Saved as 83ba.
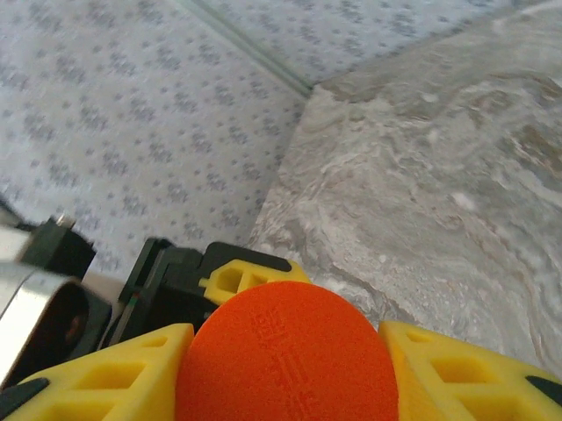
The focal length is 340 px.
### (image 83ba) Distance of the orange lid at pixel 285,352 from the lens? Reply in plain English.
From the lens, the orange lid at pixel 285,352 is about 0.075 metres away.

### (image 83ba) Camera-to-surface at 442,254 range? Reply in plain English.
From the lens, the surface at 442,254 is about 0.365 metres away.

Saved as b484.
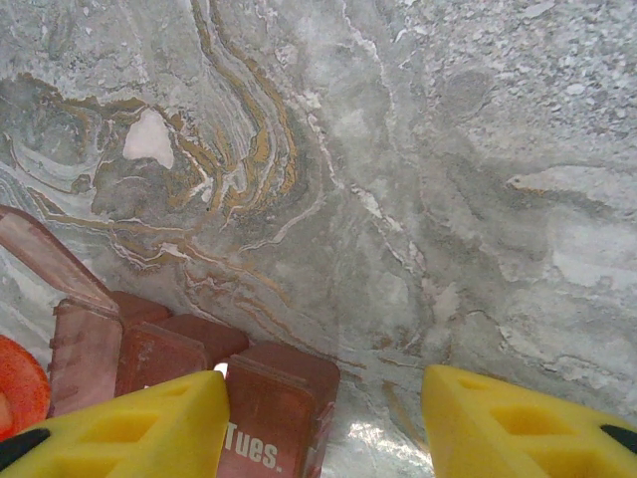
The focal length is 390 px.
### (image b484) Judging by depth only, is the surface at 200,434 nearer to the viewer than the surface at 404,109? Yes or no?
yes

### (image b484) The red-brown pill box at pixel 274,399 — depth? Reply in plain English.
The red-brown pill box at pixel 274,399 sits 0.093 metres from the camera.

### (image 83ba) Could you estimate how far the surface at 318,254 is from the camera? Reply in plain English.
Seen from the camera, the surface at 318,254 lies at a depth of 0.526 metres.

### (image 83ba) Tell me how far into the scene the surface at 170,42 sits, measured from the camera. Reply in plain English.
The range from the camera to the surface at 170,42 is 0.674 metres.

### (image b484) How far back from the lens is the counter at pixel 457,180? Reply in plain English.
Looking through the camera, the counter at pixel 457,180 is about 0.096 metres away.

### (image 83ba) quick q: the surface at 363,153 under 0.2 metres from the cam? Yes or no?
no

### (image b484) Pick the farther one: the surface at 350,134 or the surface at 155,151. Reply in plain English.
From the camera's viewpoint, the farther of the surface at 350,134 and the surface at 155,151 is the surface at 155,151.

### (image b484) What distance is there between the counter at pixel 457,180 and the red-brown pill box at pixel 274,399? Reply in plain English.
In the real scene, the counter at pixel 457,180 and the red-brown pill box at pixel 274,399 are separated by 0.070 metres, point to point.

